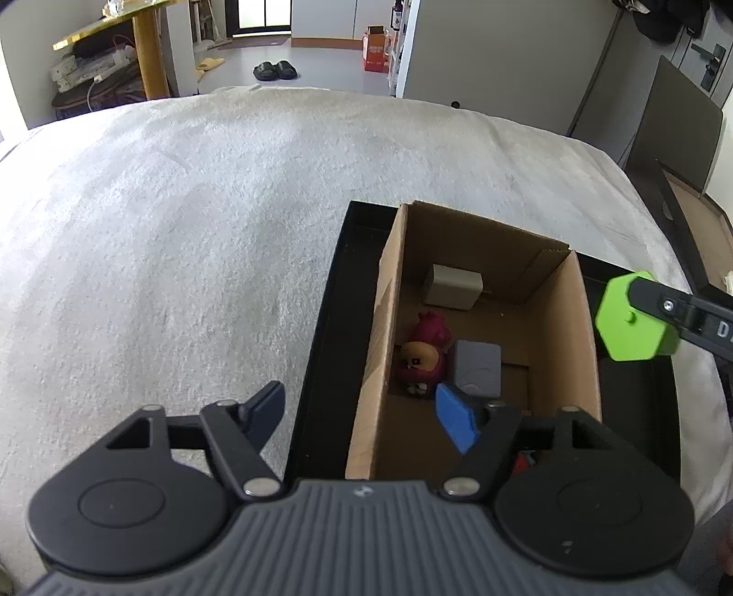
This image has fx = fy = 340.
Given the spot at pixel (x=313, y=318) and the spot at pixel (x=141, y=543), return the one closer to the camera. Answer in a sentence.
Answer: Comparing how far the spot at pixel (x=313, y=318) and the spot at pixel (x=141, y=543) are from the camera, the nearer is the spot at pixel (x=141, y=543).
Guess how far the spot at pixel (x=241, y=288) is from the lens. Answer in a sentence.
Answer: The camera is separated from the spot at pixel (x=241, y=288) by 31.2 centimetres.
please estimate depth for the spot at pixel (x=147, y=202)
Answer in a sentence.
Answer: The picture puts the spot at pixel (x=147, y=202) at a depth of 37.8 centimetres.
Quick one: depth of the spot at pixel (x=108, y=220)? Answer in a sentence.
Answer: The estimated depth of the spot at pixel (x=108, y=220) from the camera is 35.8 centimetres.
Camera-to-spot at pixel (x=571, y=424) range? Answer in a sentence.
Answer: Seen from the camera, the spot at pixel (x=571, y=424) lies at a depth of 7.9 centimetres.
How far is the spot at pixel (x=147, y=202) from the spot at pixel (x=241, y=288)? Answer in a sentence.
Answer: A straight line from the spot at pixel (x=147, y=202) to the spot at pixel (x=241, y=288) would be 22.1 centimetres long.
